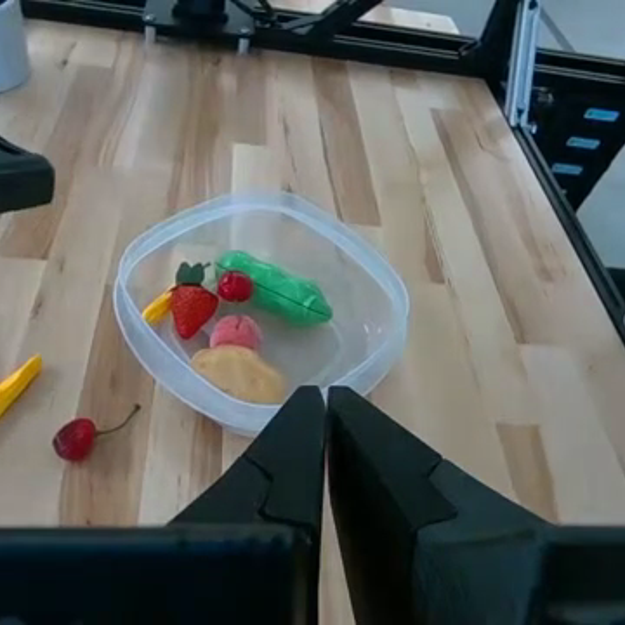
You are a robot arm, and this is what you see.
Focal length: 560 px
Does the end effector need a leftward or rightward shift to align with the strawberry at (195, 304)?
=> Left for the strawberry at (195, 304).
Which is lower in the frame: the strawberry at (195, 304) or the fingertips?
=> In the frame, the fingertips appear lower than the strawberry at (195, 304).
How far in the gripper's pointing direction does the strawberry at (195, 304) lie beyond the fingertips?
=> That'd be 248 millimeters.
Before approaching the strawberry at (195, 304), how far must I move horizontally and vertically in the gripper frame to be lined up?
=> The gripper should go 67 millimeters left and 61 millimeters down.
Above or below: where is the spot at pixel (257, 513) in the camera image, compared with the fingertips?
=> In the camera image, the spot at pixel (257, 513) is below the fingertips.
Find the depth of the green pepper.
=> Roughly 384 millimeters from the viewpoint.
